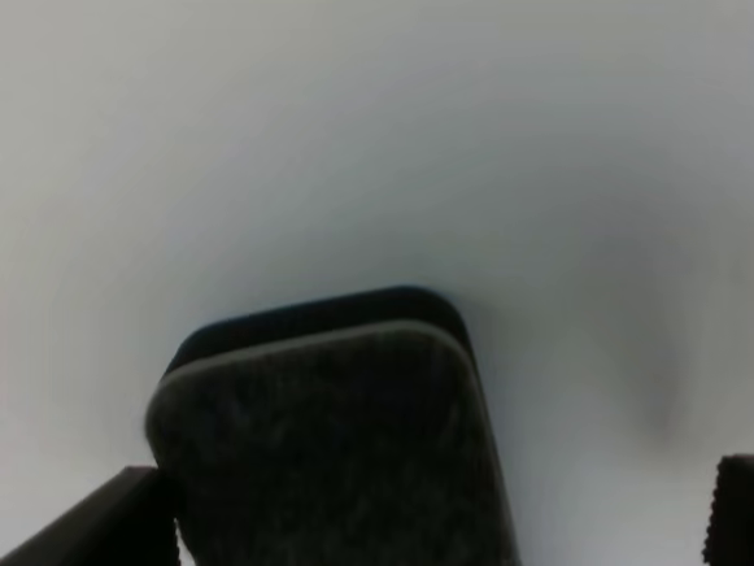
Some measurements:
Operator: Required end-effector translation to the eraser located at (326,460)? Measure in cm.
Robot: 1.8 to the left, 0.5 up, 0.0 forward
